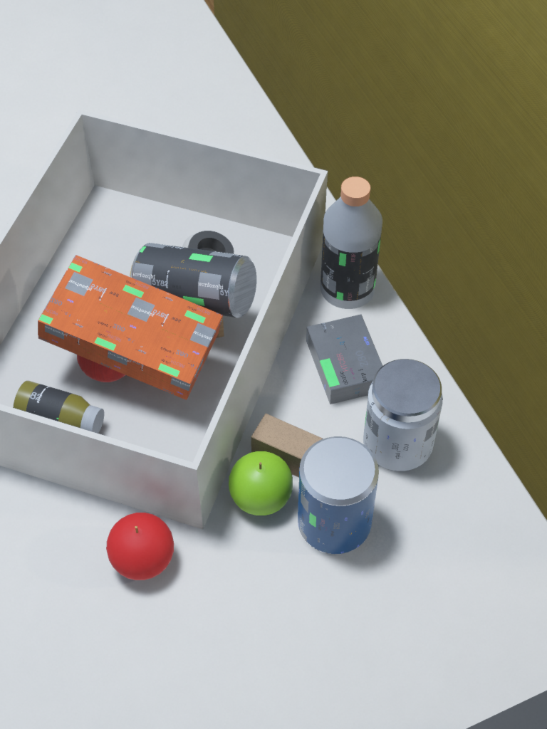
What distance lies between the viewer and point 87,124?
4.453 feet

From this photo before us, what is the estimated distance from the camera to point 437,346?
2.050 metres

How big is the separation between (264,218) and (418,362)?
32.0 cm

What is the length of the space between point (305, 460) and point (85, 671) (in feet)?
0.931

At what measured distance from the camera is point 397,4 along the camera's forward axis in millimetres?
1732

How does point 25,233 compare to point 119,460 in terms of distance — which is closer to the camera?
point 119,460

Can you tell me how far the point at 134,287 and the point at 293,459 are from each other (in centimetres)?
24.4

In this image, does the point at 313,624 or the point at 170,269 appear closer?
the point at 313,624

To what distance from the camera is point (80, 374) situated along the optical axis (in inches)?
50.45

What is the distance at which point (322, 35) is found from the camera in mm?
2045

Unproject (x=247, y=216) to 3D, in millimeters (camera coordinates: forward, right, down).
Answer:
(1393, -31, -175)

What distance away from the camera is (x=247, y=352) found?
1.155 meters

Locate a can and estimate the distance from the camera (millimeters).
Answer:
(337,494), 1076 millimeters

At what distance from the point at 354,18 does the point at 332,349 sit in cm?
82.8

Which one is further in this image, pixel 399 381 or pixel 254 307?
pixel 254 307

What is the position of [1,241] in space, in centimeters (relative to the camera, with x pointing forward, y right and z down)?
(123.7, -28.7, -12.9)

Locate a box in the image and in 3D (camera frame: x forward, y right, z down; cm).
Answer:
(283, 441), at (119.0, 1.0, 7.8)

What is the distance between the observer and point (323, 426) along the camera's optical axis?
1247mm

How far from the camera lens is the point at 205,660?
1100 mm
